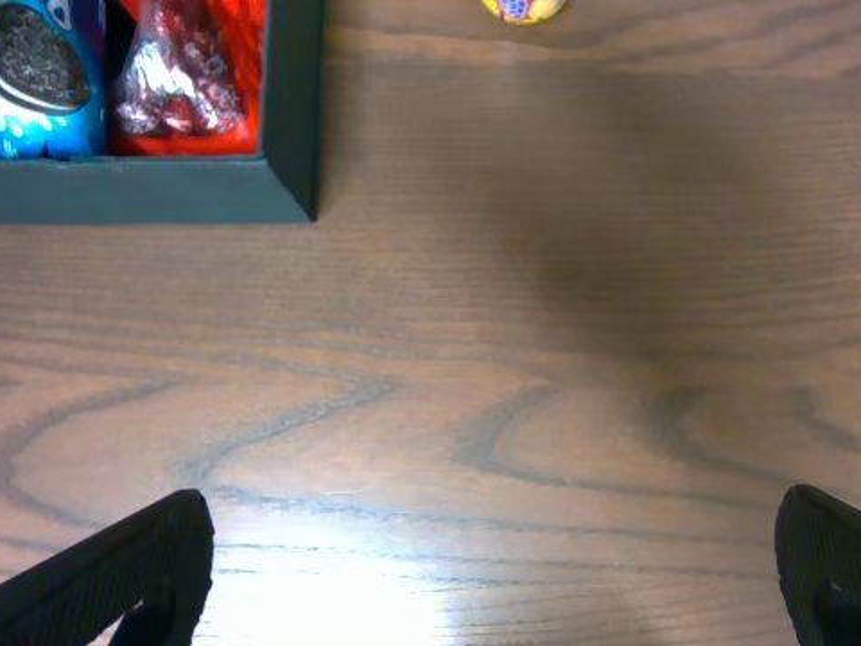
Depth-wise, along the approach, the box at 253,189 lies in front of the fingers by 19 centimetres.
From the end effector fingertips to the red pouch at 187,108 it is 27 centimetres.
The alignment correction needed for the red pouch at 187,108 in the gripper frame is 14 centimetres left and 5 centimetres up.
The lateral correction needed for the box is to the left.
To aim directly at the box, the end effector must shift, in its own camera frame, up.
